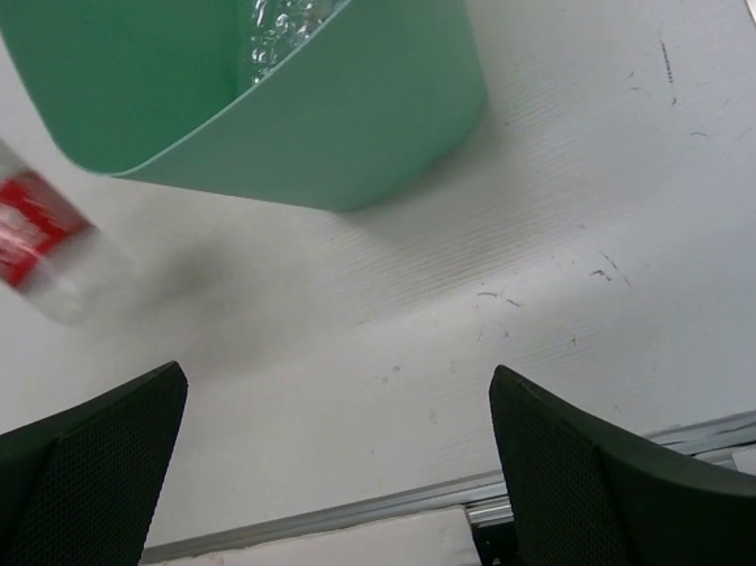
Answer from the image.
From the wrist camera view, how far is the mint-green bin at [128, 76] from the fingertips? Answer in a sentence. -> The straight-line distance between the gripper tips and the mint-green bin is 25.3cm.
